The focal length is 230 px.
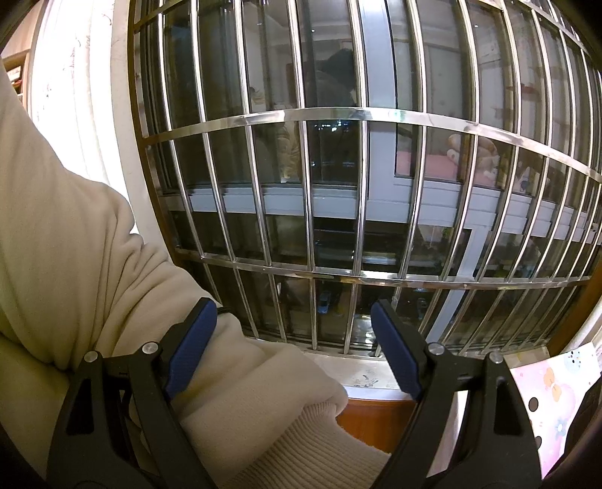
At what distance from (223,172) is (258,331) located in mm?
525

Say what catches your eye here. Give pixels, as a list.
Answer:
- cream sleeve [93,271]
- barred window [339,188]
- cartoon cloth [557,399]

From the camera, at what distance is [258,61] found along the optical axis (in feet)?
0.992

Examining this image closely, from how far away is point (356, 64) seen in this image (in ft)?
0.856

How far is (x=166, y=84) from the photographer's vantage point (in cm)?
33.7

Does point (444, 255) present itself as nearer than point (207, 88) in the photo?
No

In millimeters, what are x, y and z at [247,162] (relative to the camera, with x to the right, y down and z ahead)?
(-89, -145, 416)

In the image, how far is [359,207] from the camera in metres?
0.397

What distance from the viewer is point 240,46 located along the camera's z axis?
0.281 metres

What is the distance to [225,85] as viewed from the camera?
33.7 cm

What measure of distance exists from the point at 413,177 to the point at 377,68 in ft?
0.633

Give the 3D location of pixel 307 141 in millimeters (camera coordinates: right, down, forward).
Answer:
(23, -161, 359)

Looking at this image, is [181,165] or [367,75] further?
[181,165]

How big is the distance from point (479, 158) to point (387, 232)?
0.233m

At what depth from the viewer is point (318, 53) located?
279mm

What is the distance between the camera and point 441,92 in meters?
0.249

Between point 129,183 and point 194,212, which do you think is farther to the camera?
point 194,212

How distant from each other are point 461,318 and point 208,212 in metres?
0.705
